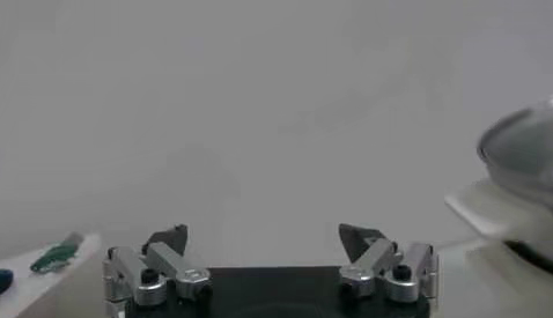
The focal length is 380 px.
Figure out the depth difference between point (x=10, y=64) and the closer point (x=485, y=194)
approximately 24.0 centimeters
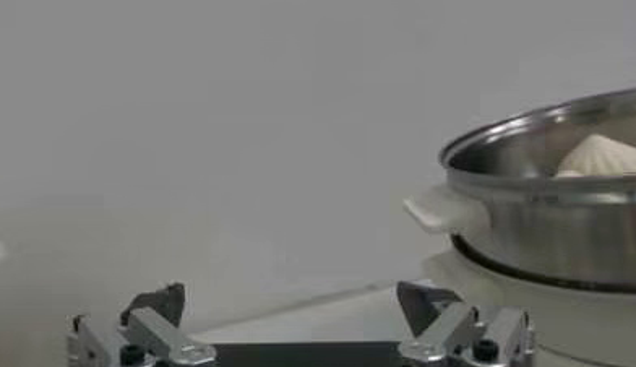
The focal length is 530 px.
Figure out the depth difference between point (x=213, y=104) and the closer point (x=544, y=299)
approximately 30.1 centimeters
